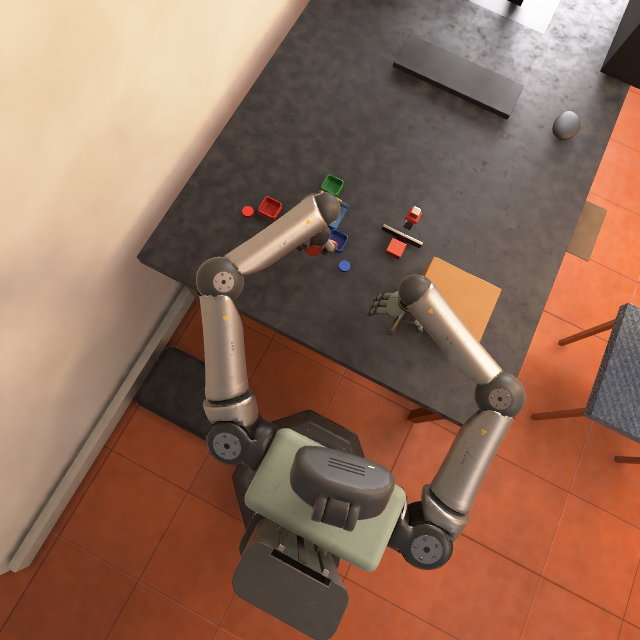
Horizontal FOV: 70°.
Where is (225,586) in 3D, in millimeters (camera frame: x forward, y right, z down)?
(1898, -390, 1101)

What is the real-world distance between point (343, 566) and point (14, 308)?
158.7 cm

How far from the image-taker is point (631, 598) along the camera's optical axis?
198.0cm

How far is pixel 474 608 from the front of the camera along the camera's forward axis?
6.342 feet

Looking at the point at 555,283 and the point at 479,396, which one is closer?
the point at 479,396

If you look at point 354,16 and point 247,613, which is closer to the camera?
point 354,16

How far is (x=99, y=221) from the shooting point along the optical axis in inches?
52.34

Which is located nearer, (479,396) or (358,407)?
(479,396)

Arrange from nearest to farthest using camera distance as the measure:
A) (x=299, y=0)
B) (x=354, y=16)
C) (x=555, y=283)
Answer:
1. (x=354, y=16)
2. (x=299, y=0)
3. (x=555, y=283)

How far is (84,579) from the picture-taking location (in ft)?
6.147

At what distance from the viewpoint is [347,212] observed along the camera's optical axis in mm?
1517

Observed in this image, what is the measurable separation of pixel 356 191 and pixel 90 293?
0.923 metres

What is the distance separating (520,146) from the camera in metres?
1.625

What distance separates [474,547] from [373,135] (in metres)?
1.746

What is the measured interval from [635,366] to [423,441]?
88.8cm

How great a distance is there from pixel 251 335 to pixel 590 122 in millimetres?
1610

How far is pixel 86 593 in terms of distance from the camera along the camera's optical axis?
1861 mm

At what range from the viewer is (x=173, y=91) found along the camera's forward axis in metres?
1.365

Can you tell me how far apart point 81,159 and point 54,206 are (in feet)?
0.442

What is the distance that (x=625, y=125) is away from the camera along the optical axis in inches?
103.15

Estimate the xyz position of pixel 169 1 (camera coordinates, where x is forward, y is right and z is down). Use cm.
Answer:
(116.9, -38.3, -81.0)

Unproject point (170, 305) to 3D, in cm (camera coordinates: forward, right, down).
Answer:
(212.4, -69.1, -6.7)

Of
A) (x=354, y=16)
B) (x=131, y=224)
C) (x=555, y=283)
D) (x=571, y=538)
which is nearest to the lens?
(x=131, y=224)
